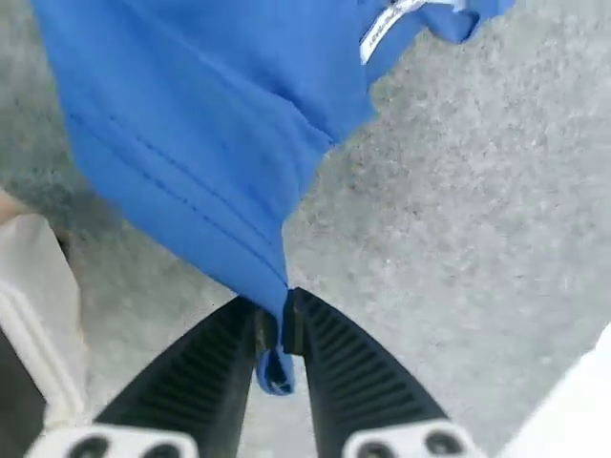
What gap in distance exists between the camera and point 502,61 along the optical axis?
0.279m

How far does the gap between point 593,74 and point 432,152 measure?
14.9 cm

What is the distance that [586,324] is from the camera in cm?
43.6

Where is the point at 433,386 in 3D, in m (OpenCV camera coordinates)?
(0.101, 0.134, 0.367)

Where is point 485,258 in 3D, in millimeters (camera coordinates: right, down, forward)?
(133, 22, 338)

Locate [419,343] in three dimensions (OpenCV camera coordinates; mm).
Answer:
(82, 90, 341)

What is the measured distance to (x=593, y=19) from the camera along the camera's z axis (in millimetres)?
301

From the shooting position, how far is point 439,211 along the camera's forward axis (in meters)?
0.302

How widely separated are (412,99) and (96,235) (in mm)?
190

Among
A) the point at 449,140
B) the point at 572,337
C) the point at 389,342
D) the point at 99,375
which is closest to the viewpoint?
the point at 99,375

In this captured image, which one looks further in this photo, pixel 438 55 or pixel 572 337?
pixel 572 337

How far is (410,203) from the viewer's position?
0.946 feet

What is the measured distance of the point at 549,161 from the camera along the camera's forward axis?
331mm

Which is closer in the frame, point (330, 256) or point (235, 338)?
point (235, 338)

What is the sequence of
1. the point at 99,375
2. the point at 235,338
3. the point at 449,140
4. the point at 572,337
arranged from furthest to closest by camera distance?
the point at 572,337, the point at 449,140, the point at 99,375, the point at 235,338

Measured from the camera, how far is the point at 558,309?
1.332ft

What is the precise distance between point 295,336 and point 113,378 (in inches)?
6.53

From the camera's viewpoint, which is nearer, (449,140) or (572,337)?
(449,140)

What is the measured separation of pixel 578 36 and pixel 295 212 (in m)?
0.236

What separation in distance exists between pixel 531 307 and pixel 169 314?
12.23 inches

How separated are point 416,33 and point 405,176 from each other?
0.084 metres

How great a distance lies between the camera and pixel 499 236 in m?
0.336

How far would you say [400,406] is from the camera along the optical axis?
0.086 m
